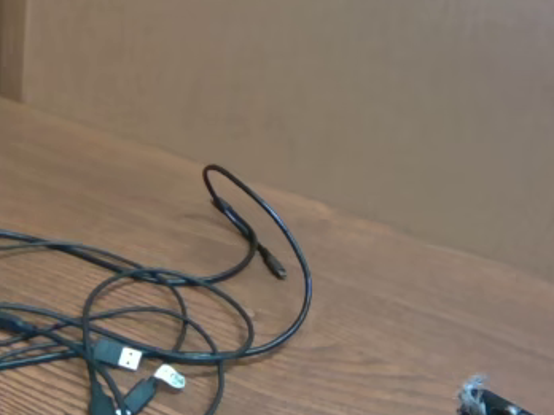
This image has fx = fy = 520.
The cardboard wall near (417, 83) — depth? 57.1 centimetres
